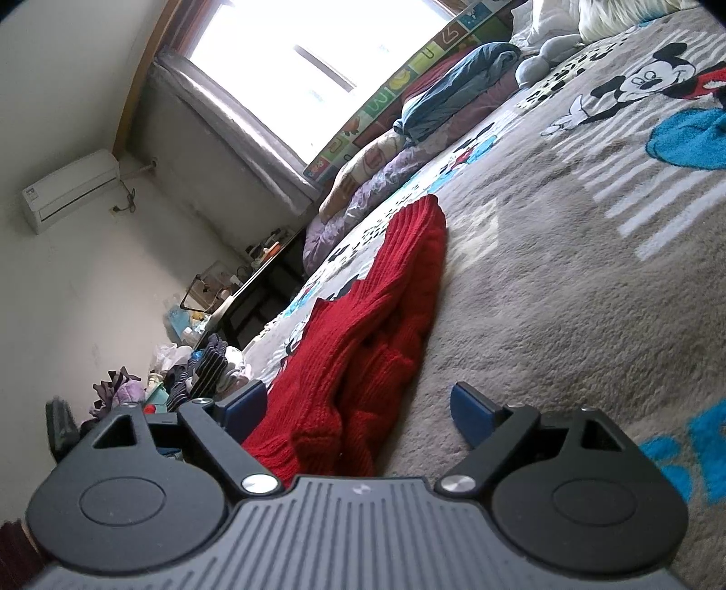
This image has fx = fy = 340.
Question: Of the red sweater at (x=363, y=327) and the point at (x=329, y=405), which sits deeper in the scene?
Answer: the red sweater at (x=363, y=327)

Question: The point at (x=549, y=347) — depth?
Answer: approx. 125 mm

Question: how far away is the grey cartoon-mouse blanket at (x=567, y=282) from the camera in this shot
Answer: approx. 142 mm

Question: depth from camera for the point at (x=640, y=259)
Answer: approx. 107 mm

Question: Depth to the point at (x=521, y=184), please.
Answer: approx. 277 mm

Question: Which of the point at (x=230, y=424) and the point at (x=95, y=273) is at the front, depth-wise?
Answer: the point at (x=230, y=424)

Question: Range to the point at (x=496, y=385)?
Answer: approx. 137 mm

Question: Please give distance of the grey cartoon-mouse blanket at (x=567, y=282) from the red sweater at (x=363, y=327).
Answer: approx. 119 mm

